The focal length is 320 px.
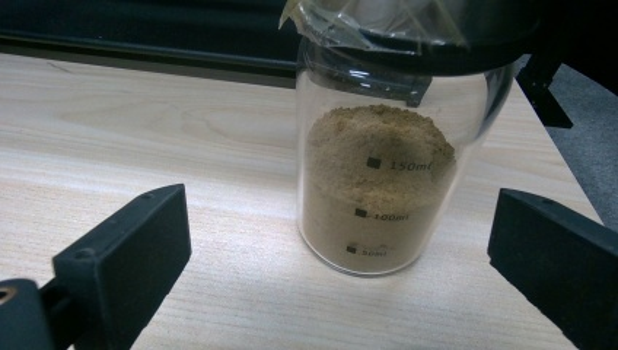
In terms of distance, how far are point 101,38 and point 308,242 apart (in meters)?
0.262

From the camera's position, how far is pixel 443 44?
8.2 cm

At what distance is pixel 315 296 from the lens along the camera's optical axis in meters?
0.142

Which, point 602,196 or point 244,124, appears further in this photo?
point 602,196

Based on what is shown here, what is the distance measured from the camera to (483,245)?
165mm

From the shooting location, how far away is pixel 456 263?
157mm

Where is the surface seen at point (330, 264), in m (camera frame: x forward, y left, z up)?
(0.153, -0.010, -0.044)

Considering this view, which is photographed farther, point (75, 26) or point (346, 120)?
point (75, 26)

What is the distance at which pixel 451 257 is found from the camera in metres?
0.160

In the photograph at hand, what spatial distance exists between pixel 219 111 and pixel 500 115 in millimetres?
221

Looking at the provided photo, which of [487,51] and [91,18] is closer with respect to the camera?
[487,51]

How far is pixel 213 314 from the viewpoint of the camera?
134mm

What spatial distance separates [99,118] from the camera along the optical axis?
22.5 centimetres

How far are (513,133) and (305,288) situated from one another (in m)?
0.199

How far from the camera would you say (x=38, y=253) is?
150 mm

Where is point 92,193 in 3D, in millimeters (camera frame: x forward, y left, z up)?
(177, 122, -10)

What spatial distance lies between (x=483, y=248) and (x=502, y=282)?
18 mm
